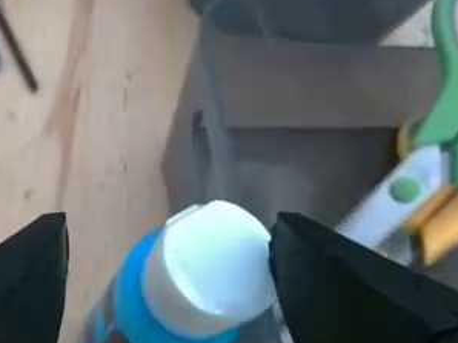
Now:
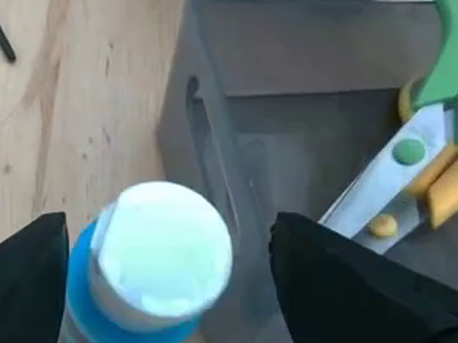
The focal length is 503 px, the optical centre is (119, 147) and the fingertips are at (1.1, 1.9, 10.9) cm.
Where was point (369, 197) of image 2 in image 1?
[364, 230]
